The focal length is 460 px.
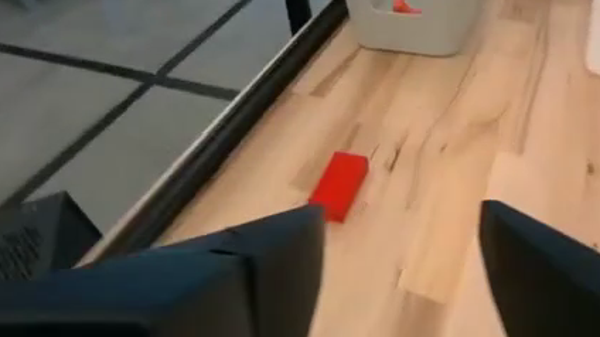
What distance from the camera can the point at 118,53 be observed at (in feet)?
8.160

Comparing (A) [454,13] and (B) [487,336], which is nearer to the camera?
(B) [487,336]

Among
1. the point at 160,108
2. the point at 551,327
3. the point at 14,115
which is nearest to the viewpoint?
the point at 551,327

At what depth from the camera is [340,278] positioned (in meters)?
0.333

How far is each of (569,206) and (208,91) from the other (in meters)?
1.879

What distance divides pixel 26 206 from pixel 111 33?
2045 millimetres

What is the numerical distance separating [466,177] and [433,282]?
101mm

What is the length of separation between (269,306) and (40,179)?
205.6cm

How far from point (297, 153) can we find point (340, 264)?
0.414 ft

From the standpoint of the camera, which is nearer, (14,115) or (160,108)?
(160,108)

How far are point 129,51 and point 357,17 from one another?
7.332ft

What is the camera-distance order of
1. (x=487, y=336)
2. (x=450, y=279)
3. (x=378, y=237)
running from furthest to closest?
(x=378, y=237) → (x=450, y=279) → (x=487, y=336)

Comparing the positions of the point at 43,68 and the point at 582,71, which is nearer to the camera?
the point at 582,71

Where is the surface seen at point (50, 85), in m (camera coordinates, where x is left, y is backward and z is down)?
(1.206, -2.373, -0.409)

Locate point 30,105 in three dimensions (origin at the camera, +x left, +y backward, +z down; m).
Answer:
(1.240, -2.275, -0.298)

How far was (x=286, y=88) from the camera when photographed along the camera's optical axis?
1.651 ft

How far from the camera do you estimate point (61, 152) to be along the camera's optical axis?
1969mm

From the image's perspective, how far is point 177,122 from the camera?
6.411ft

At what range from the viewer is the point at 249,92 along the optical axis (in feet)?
1.573

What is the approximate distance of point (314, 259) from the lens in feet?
0.313

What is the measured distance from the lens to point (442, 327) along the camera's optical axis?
29.1cm

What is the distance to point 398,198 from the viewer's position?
36.9cm

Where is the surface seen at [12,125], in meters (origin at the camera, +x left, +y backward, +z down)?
(1.264, -2.186, -0.196)
